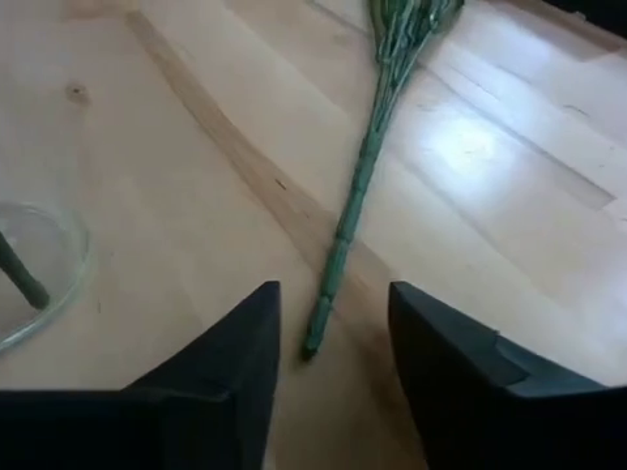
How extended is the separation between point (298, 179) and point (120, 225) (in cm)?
6.0

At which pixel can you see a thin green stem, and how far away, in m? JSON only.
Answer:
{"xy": [355, 196], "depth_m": 0.142}

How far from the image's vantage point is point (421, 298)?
0.309ft

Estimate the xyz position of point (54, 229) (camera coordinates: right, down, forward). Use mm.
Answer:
(-79, -2, 127)

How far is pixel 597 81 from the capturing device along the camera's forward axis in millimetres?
205

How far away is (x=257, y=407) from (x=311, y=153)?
0.105 m

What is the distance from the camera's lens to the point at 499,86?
0.196 meters

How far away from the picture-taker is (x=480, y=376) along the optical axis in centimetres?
6.6

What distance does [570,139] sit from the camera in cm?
17.2

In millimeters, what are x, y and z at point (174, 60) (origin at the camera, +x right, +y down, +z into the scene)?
(-65, -81, 195)

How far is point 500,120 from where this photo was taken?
0.584ft

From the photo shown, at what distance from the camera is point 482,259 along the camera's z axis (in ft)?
0.426

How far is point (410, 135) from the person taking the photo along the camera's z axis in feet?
0.551

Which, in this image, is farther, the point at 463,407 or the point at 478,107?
the point at 478,107

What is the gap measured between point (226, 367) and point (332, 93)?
148 mm

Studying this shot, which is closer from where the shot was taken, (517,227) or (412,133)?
(517,227)

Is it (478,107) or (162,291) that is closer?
(162,291)

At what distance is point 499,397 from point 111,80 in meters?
0.190
